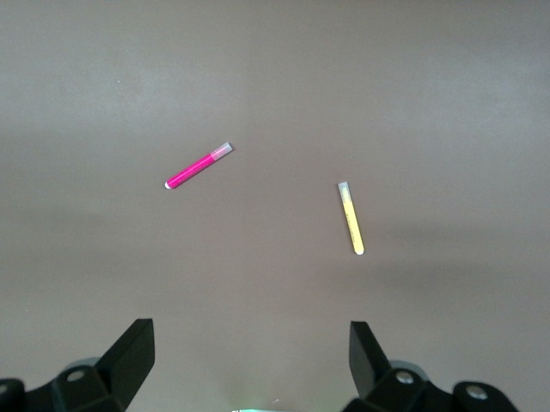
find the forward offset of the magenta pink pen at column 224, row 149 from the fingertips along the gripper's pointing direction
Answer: Around 425 mm
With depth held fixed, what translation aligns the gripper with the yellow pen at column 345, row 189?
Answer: 133 mm to the right, 42 mm up
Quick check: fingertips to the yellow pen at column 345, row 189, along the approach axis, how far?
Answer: Around 424 mm
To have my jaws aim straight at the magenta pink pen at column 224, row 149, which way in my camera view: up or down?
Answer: Up
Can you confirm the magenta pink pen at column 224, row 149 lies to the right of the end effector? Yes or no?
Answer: No
